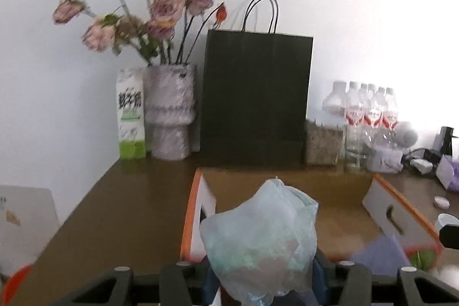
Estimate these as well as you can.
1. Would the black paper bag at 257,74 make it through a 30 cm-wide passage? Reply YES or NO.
YES
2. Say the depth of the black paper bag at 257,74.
64.5 cm
